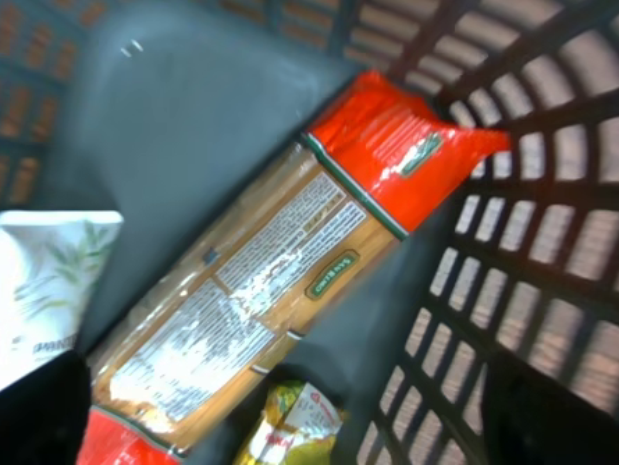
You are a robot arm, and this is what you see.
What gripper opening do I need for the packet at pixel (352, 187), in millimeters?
About 76 mm.
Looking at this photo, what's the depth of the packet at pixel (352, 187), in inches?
About 8.6 in.
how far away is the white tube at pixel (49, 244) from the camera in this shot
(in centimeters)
About 22.8 cm.
